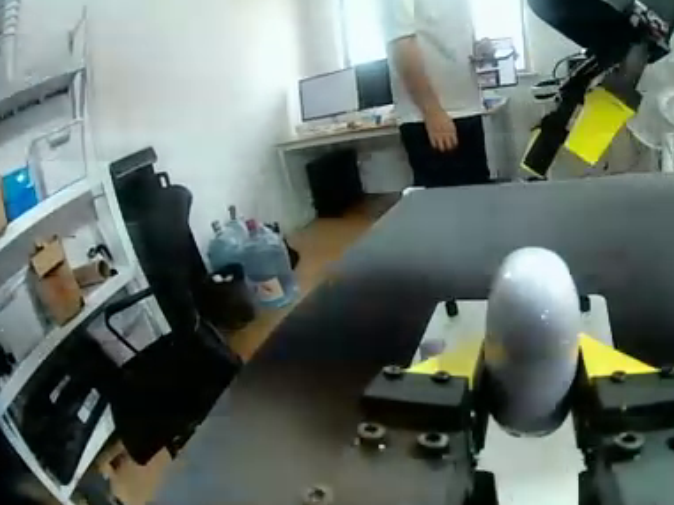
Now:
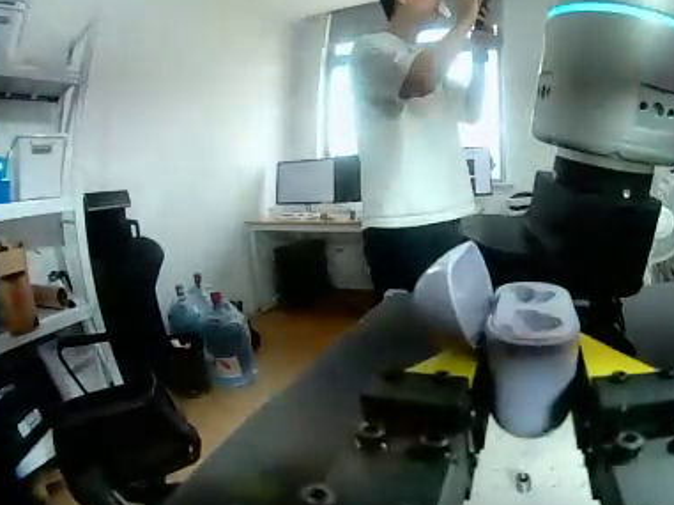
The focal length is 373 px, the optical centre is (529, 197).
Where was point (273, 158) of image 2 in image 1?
[294, 77]
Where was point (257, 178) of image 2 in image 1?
[280, 99]
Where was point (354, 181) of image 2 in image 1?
[379, 86]
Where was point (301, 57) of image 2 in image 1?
out of view
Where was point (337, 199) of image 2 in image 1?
[362, 106]
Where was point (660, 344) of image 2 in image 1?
[664, 233]
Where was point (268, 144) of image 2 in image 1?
[287, 64]
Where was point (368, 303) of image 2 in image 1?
hidden
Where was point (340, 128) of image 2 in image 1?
[359, 32]
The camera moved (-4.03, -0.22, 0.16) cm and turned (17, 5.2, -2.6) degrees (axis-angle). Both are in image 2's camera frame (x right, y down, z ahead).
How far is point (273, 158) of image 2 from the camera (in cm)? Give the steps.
In image 1: (294, 77)
Lens distortion: too large to triangulate
Depth by eye ≈ 253.5 cm
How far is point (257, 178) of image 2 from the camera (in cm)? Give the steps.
In image 1: (280, 99)
Lens distortion: too large to triangulate
Depth by eye ≈ 234.1 cm
